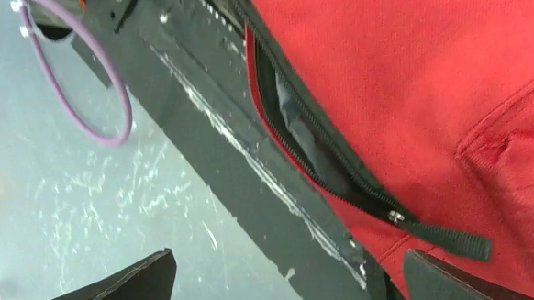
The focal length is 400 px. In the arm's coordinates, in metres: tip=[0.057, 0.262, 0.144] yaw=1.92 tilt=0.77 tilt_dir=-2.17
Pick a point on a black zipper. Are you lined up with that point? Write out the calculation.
Black zipper: pixel (467, 244)
Going straight down, the gripper lands at: (353, 211)
Offset right in the picture ≈ 0.056 m
Offset up in the picture ≈ -0.003 m
Picture right, in the arm's axes = (cos(yaw), sin(yaw)) = (cos(1.92), sin(1.92)) = (-0.342, 0.940)
Picture up, in the arm's axes = (-sin(yaw), cos(yaw)) = (-0.940, -0.342)
Move = offset right × picture right + offset up × picture up = 0.056 × (-0.342, 0.940) + (-0.003) × (-0.940, -0.342) = (-0.016, 0.054) m
Target = tip + move = (0.057, 0.262) + (-0.016, 0.054) = (0.041, 0.316) m
Distance to move = √((-0.016)² + 0.054²) = 0.056 m
Lined up (within 0.02 m)? 0.056 ≥ 0.02, so no
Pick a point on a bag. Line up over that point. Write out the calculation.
Bag: pixel (461, 53)
Going straight down, the gripper lands at: (353, 211)
Offset right in the picture ≈ 0.049 m
Offset up in the picture ≈ 0.075 m
Picture right, in the arm's axes = (cos(yaw), sin(yaw)) = (cos(1.92), sin(1.92)) = (-0.342, 0.940)
Picture up, in the arm's axes = (-sin(yaw), cos(yaw)) = (-0.940, -0.342)
Move = offset right × picture right + offset up × picture up = 0.049 × (-0.342, 0.940) + 0.075 × (-0.940, -0.342) = (-0.087, 0.020) m
Target = tip + move = (0.057, 0.262) + (-0.087, 0.020) = (-0.030, 0.282) m
Distance to move = √((-0.087)² + 0.020²) = 0.089 m
Lined up before moving (within 0.02 m)? 0.089 ≥ 0.02, so no
